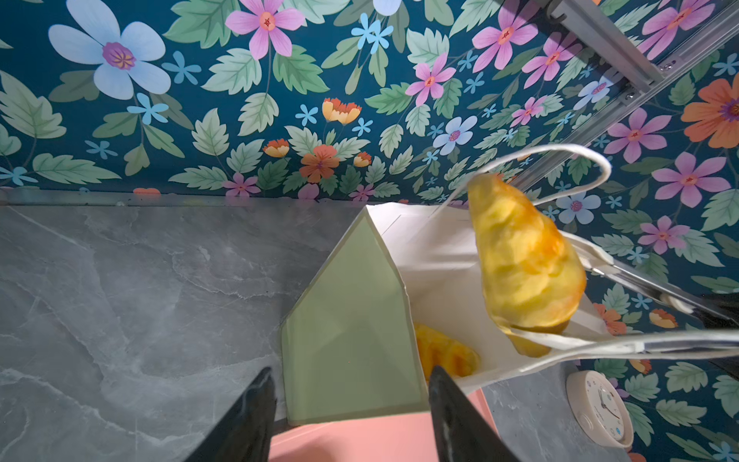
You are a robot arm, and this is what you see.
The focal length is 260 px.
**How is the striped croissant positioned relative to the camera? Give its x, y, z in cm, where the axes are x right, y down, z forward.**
(10.0, 1.7, 15.2)

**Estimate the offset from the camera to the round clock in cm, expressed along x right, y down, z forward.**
(50.4, 33.2, 52.2)

